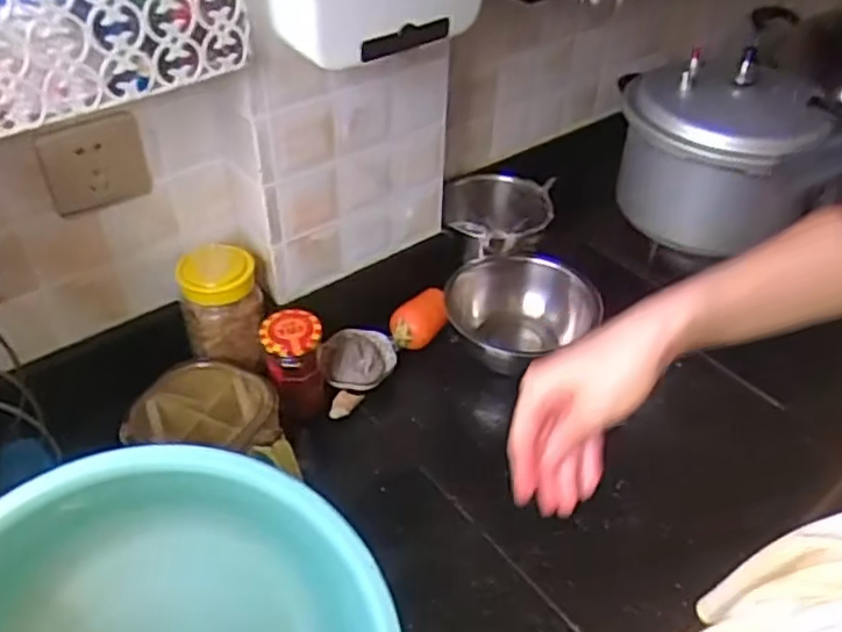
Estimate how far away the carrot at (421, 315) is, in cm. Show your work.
Edge pixels: (420, 292), (420, 349)
Actual span ~ 7.1 cm
Span in pixels = 349 - 292 = 57 px
Focal length ~ 740 px
Distance = focal length * actual span / span in pixels = 740 * 7.1 / 57 = 92.2 cm
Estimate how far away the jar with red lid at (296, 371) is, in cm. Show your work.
Edge pixels: (289, 308), (295, 419)
Actual span ~ 12.4 cm
Span in pixels = sqrt((295 - 289)**2 + (419 - 308)**2) = 111 px
Distance = focal length * actual span / span in pixels = 740 * 12.4 / 111 = 82.7 cm
